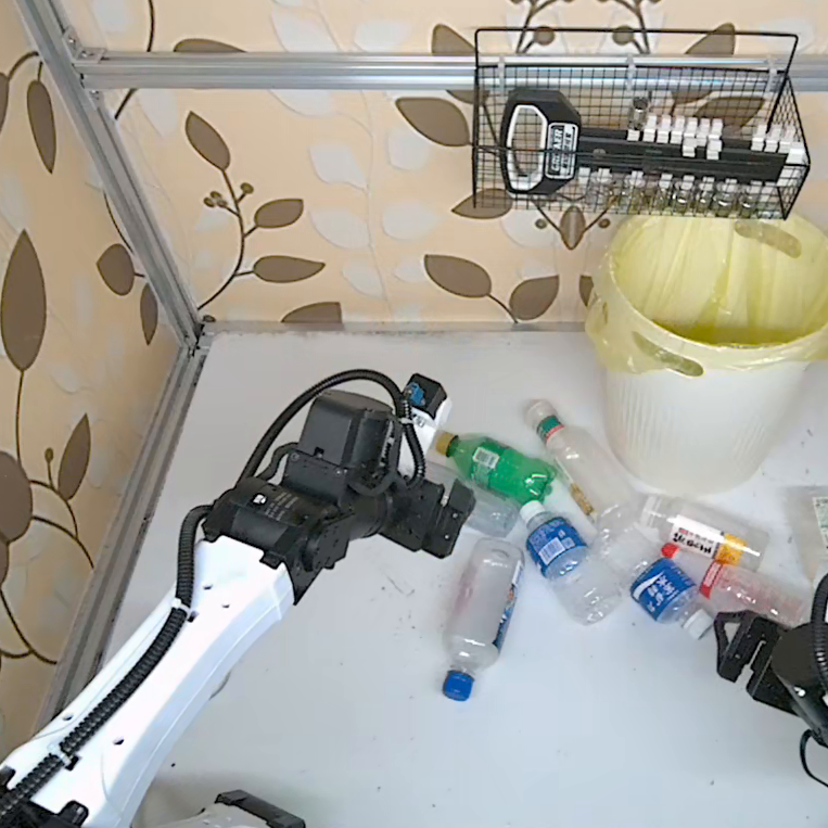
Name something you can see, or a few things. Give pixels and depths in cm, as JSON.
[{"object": "white ribbed waste bin", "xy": [701, 434], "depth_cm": 92.9}, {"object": "yellow bin liner bag", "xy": [691, 295], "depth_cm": 106.0}, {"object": "clear bottle green red neck", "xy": [582, 467], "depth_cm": 102.6}, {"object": "black rack of white vials", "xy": [717, 164], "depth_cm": 83.1}]
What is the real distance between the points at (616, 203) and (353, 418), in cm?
44.3
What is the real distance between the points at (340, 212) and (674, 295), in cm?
46.8
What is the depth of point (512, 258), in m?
1.16
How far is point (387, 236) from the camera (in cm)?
112.7
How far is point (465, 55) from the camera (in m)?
0.90
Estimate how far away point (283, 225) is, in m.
1.12
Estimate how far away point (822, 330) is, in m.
0.81
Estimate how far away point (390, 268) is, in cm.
117.4
